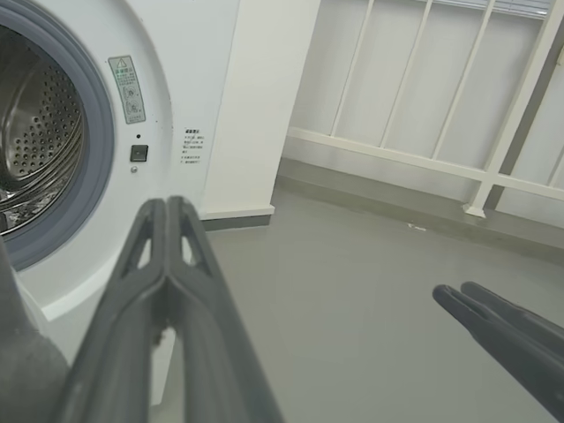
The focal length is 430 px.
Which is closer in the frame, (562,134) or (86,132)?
(86,132)

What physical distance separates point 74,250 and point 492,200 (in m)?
1.87

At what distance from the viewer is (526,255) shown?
5.977 ft

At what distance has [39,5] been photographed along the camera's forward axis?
37.6 centimetres

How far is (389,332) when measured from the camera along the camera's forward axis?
117.0 cm

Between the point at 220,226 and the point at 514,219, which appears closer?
the point at 220,226

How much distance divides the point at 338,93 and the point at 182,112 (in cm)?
151.3

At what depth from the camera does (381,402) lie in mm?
954

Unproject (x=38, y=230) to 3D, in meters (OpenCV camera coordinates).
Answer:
(-0.302, 0.027, 0.496)

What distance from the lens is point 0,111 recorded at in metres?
0.71

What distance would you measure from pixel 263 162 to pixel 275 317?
0.54 metres

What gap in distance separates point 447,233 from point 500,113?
0.50 m

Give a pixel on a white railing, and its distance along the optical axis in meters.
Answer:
(496, 55), 1.771 meters

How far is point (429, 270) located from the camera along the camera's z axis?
4.999 ft

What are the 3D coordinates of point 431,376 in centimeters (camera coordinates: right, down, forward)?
(31.4, 35.9, 106.8)

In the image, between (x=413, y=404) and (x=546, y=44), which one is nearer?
(x=413, y=404)

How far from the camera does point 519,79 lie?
1.79 meters

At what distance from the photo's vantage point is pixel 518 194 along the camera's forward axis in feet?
6.55
